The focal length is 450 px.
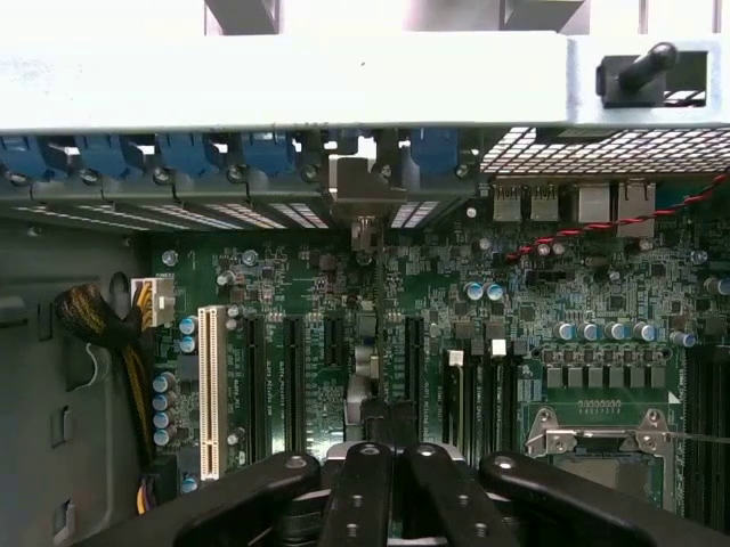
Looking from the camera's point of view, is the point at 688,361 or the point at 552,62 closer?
the point at 552,62

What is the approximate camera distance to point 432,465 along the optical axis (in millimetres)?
102

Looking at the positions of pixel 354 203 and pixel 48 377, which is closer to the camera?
pixel 354 203

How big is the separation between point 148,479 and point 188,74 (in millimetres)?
203

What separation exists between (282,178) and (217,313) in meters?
0.118

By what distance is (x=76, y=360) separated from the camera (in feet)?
0.604

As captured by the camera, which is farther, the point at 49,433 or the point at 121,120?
the point at 49,433

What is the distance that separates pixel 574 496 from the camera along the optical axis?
0.287ft

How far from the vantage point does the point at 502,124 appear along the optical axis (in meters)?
0.081

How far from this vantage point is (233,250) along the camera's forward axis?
23.2cm

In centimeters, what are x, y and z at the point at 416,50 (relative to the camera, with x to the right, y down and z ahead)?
(0.9, -4.1, 7.9)

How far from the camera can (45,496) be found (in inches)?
6.59

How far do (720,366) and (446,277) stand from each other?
0.145m

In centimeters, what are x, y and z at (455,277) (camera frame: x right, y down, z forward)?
(4.7, -0.1, 23.0)

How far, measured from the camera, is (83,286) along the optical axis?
0.171 m

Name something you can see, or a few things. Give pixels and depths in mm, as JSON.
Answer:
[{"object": "green motherboard", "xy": [570, 284], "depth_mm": 228}]

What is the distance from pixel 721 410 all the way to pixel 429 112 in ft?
0.802

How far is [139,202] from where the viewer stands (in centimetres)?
13.1
